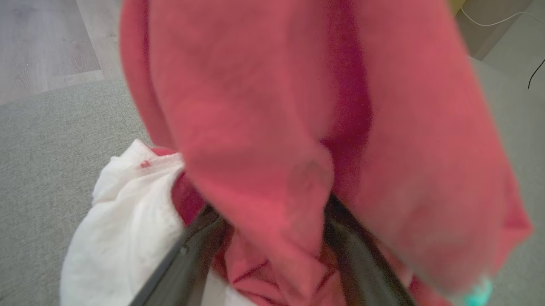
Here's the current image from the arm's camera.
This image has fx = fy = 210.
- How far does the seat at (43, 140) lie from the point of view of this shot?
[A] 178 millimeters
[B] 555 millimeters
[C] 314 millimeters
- [A] 178 millimeters
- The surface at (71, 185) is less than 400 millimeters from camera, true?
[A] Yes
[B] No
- [A] Yes
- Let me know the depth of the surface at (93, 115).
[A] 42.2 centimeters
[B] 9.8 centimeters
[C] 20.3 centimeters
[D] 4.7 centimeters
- [C] 20.3 centimeters
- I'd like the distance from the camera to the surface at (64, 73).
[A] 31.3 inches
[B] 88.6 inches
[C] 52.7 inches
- [A] 31.3 inches
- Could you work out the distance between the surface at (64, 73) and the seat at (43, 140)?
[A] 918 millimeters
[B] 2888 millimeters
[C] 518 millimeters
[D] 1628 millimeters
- [A] 918 millimeters
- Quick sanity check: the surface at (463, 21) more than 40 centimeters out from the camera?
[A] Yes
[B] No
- [A] Yes
